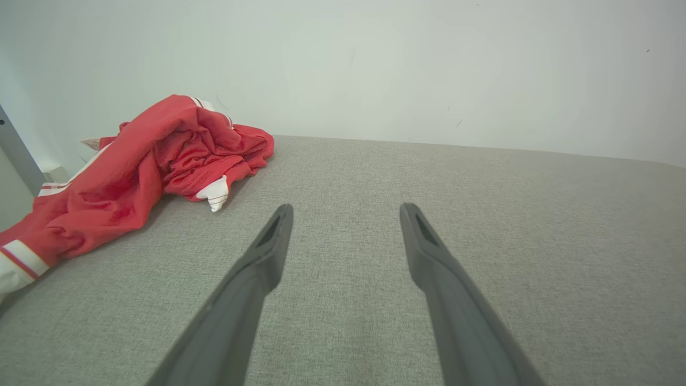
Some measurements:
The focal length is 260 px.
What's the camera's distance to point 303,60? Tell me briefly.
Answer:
58.3 centimetres, roughly.
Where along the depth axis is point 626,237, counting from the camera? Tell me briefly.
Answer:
About 26.4 centimetres.
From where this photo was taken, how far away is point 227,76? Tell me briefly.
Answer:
About 61.0 centimetres.
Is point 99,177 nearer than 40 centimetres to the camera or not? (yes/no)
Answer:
Yes.
